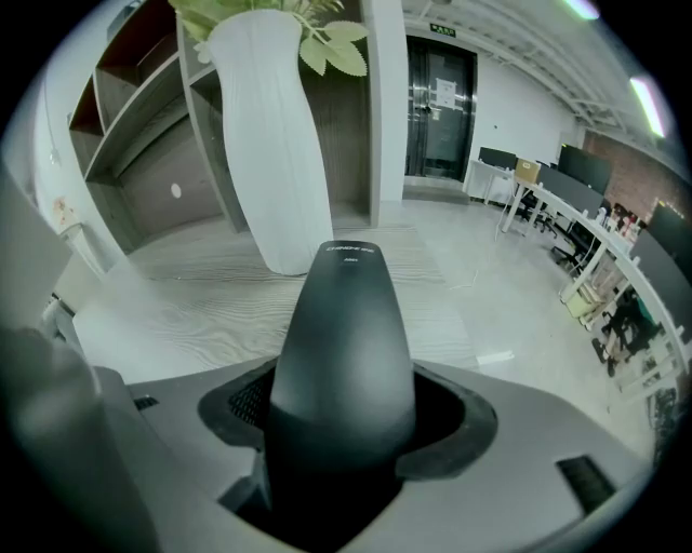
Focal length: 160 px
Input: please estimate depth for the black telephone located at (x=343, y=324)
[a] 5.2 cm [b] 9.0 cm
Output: b
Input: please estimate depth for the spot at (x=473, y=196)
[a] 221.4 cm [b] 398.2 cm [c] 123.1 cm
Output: a
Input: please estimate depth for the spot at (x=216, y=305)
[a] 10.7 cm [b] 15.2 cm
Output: b
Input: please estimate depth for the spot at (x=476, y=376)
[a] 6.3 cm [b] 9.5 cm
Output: a
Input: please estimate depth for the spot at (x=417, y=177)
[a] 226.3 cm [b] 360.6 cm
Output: a
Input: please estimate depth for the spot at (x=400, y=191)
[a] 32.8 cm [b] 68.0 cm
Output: a
